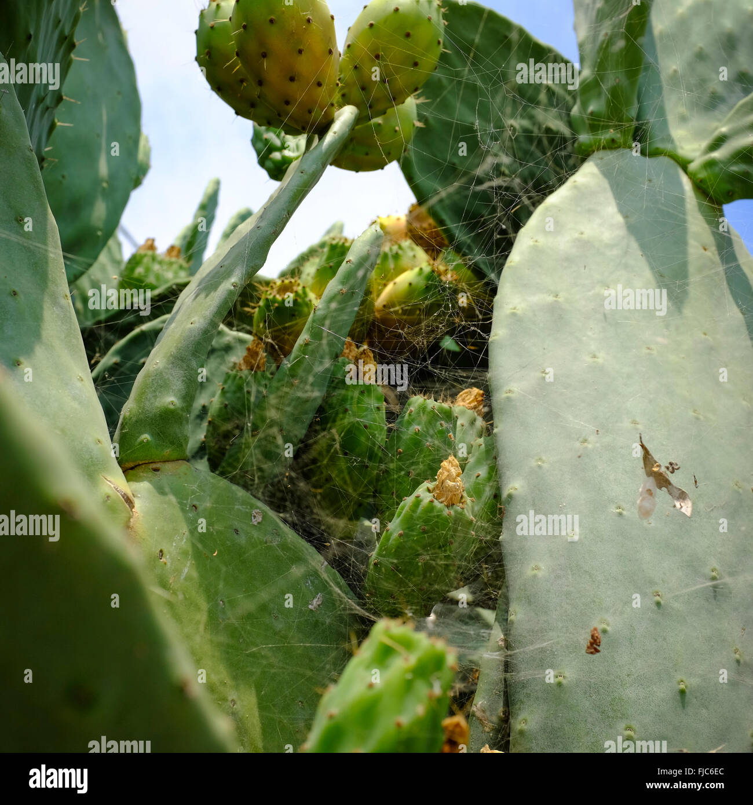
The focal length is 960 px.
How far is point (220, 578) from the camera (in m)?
0.385
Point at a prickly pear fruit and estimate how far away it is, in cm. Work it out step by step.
Pixel: (346, 447)
Edge pixels: (334, 534), (354, 344)
Size in pixels = √((354 - 334)² + (534 - 344)²) = 191 px
Physical size ≈ 8.9 cm
Distance = focal length × physical size / size in pixels = 960 × 8.9 / 191 = 44.7 cm
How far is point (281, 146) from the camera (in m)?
0.579
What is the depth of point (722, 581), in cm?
39.1
